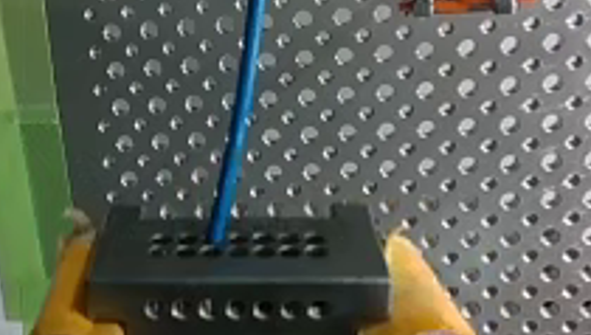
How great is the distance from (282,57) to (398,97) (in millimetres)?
62

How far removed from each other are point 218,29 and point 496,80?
142mm

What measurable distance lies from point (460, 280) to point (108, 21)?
0.231 meters

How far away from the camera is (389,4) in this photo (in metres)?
0.423

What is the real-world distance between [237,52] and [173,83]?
3.9 cm

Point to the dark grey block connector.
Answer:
[237, 294]

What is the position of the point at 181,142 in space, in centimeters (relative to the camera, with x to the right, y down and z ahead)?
(-6.1, -1.4, 44.9)

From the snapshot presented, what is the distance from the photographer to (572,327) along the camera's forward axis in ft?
1.545

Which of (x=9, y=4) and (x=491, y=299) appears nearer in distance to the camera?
(x=9, y=4)

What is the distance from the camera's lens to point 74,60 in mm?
439

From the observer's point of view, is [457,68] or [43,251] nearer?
[457,68]

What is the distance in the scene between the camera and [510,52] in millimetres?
428

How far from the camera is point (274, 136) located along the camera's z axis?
0.450m

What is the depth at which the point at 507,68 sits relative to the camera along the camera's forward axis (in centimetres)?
42.9

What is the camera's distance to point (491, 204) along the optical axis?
17.71 inches

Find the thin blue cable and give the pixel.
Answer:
(251,29)

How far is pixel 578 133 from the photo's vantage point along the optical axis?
1.435 ft

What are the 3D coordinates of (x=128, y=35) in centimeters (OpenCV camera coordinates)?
(-8.7, -6.9, 43.4)
